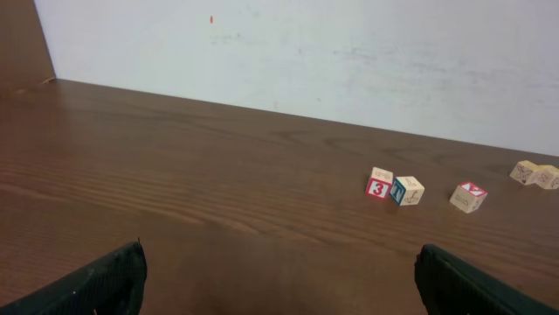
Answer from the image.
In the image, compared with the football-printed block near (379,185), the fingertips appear lower.
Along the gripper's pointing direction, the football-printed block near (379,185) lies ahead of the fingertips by 263 millimeters.
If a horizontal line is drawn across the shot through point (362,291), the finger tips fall above it.
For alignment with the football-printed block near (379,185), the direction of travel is right.
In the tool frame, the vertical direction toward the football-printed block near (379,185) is down.
